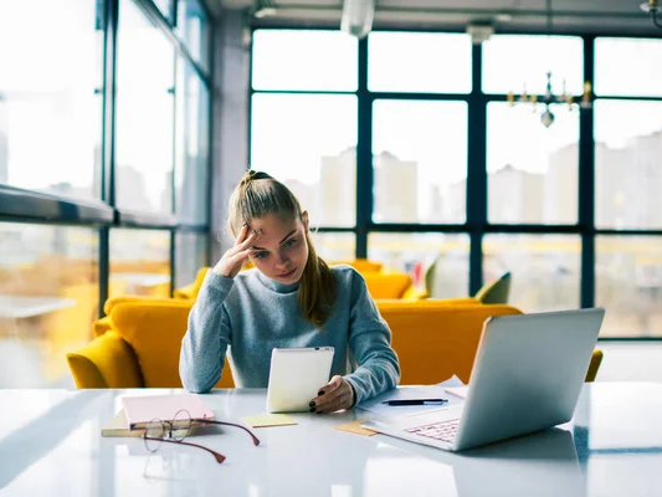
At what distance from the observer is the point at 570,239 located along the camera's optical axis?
657 cm

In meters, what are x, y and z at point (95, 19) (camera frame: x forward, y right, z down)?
(3.06, -1.07, -1.04)

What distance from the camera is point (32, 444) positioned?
103 centimetres

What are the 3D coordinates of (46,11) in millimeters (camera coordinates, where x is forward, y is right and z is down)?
(2474, -1043, -868)

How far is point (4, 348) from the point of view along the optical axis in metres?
2.24

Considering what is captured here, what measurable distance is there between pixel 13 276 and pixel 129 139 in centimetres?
145

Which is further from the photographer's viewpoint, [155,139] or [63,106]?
[155,139]

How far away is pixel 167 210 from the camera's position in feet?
15.0

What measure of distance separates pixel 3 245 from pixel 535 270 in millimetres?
5366

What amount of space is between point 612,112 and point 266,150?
3.47 metres

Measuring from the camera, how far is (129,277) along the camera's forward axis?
369 centimetres

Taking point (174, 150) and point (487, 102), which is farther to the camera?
point (487, 102)

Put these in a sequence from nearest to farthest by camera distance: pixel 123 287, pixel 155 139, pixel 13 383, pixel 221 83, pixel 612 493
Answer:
pixel 612 493
pixel 13 383
pixel 123 287
pixel 155 139
pixel 221 83

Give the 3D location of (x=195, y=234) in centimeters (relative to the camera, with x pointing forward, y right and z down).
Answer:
(579, -117, -12)

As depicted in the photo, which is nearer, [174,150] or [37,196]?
[37,196]

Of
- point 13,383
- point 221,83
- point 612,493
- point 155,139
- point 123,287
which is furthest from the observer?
point 221,83

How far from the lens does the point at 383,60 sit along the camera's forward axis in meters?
6.57

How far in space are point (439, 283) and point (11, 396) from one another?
5.47m

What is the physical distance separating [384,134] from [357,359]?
17.0ft

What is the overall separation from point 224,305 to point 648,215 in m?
6.08

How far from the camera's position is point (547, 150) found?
261 inches

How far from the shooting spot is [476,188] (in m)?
6.54

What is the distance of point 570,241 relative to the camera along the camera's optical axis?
6.58 metres
